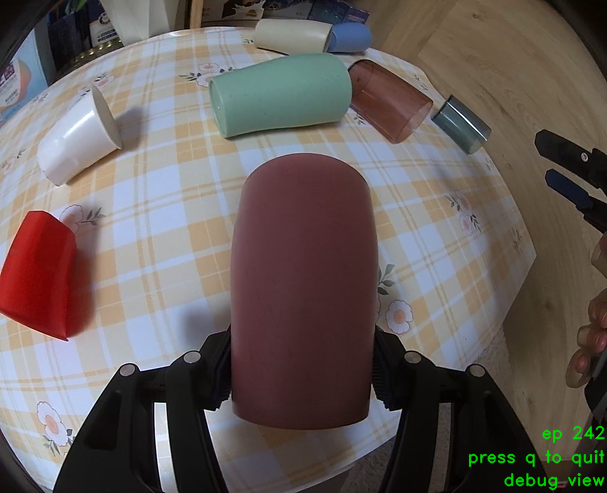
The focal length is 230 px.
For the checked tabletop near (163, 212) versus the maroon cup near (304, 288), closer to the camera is the maroon cup.
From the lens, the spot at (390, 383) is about 3 in away.
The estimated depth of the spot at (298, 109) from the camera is 6 in.
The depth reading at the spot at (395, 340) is 3 in.
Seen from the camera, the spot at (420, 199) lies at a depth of 8 in.
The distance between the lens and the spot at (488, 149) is 14 in.
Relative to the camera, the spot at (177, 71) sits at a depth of 7 in.
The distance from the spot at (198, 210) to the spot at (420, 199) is 8 in.
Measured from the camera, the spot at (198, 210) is 6 in away.
